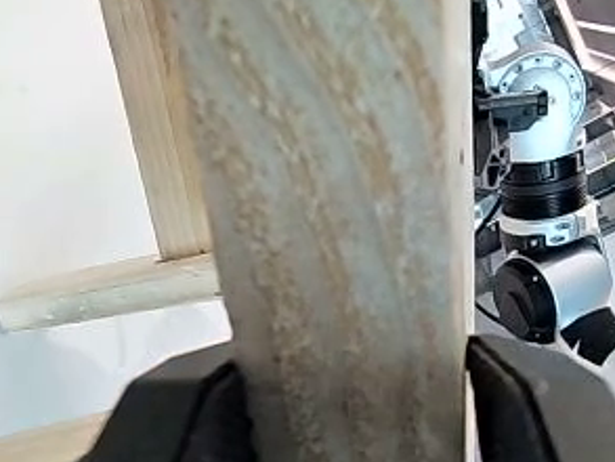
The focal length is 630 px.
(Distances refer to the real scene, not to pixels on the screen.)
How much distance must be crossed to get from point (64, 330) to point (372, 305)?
0.33 metres

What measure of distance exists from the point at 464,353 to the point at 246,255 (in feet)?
0.10

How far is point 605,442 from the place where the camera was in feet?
0.20

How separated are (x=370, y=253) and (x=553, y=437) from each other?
0.03m

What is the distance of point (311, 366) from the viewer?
0.262 feet

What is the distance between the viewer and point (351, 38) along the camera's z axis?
7.4 centimetres

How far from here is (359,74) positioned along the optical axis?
0.243 ft

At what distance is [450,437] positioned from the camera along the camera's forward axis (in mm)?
79

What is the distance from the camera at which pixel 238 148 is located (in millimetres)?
77

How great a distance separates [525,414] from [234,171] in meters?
0.04

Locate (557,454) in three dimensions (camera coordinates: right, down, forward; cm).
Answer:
(2.5, 2.2, 5.9)

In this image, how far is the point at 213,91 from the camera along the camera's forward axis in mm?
76

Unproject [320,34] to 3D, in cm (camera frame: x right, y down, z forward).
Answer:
(0.2, -2.1, 7.4)

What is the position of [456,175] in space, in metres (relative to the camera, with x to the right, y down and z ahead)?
(0.018, -0.006, 0.075)

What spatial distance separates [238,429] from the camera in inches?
3.12

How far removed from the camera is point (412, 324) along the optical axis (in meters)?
0.08

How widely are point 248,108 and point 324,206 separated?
0.01 metres

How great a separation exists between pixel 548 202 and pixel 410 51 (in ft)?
1.38
